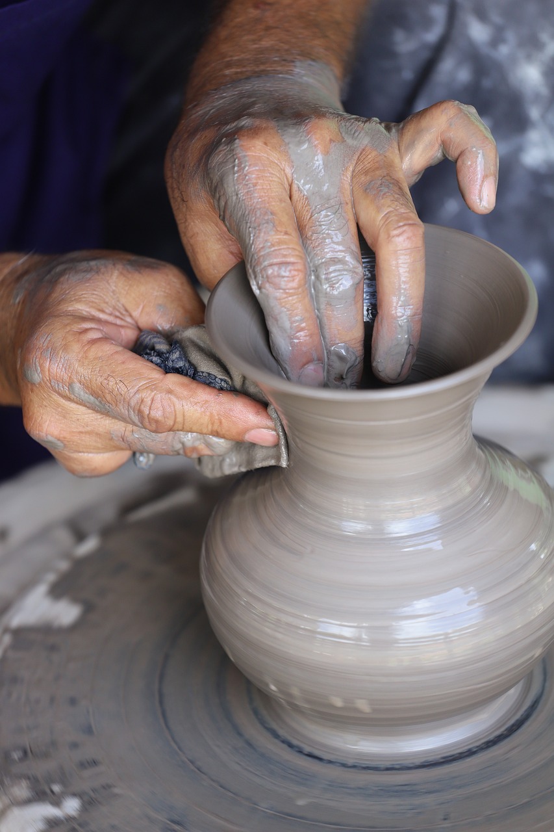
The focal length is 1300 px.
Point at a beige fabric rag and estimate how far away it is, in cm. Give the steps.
Location: (221, 377)
Edge pixels: (149, 330), (260, 467)
Size in pixels = sqrt((260 - 149)^2 + (467 - 330)^2) = 176 px
Actual size: about 8.0 cm
Depth = focal length * actual size / size in pixels = 1300 * 8.0 / 176 = 59.1 cm
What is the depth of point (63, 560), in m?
0.725
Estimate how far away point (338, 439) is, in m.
0.511
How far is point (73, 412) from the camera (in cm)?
62.1
